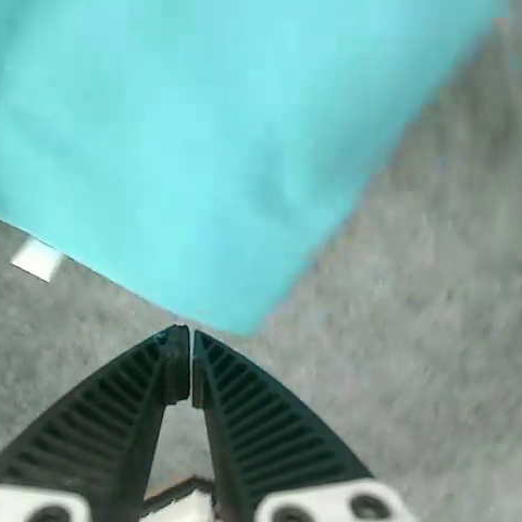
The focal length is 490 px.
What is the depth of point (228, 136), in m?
0.192
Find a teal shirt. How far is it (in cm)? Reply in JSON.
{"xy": [169, 143], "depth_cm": 19.3}
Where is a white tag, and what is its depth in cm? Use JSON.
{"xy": [36, 259], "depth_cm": 21.4}
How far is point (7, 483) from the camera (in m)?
0.079
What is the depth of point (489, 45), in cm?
17.7
